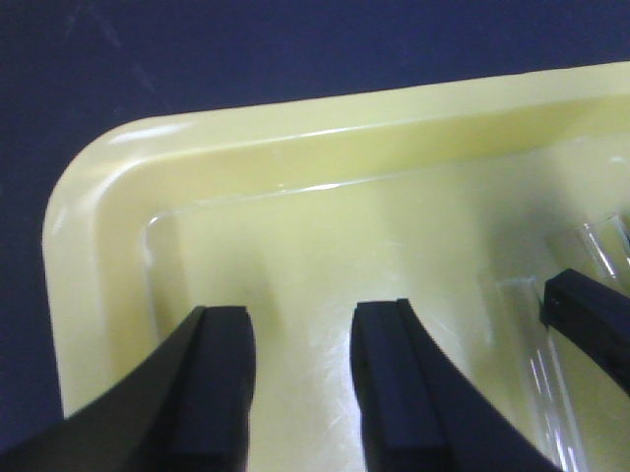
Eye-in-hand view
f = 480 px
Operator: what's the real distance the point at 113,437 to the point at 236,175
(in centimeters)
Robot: about 12.1 cm
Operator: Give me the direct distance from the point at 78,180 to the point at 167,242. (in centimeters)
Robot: about 4.0 cm
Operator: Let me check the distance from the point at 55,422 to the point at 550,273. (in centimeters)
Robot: about 19.4 cm
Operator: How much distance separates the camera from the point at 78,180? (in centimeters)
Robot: about 15.2 cm
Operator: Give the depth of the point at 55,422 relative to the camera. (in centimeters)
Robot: about 15.9 cm
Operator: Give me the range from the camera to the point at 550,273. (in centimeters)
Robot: about 20.5 cm
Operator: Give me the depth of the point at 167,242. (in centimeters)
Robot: about 17.9 cm
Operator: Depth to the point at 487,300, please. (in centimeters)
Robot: about 19.7 cm
